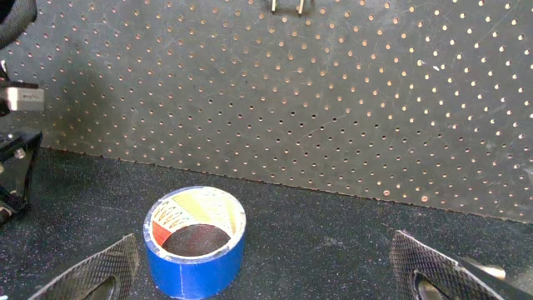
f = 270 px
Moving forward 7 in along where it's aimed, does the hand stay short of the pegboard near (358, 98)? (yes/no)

Yes.

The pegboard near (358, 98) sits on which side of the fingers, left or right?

Right.

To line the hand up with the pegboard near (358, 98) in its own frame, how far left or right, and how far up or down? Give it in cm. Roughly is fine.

Right: 10 cm / down: 2 cm.

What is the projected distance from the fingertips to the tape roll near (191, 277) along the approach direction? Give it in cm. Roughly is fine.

About 7 cm.

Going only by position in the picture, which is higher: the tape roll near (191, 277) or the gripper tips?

The gripper tips.

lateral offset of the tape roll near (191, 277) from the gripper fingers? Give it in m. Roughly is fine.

Left: 0.06 m.

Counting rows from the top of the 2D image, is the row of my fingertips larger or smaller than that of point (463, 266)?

Smaller.

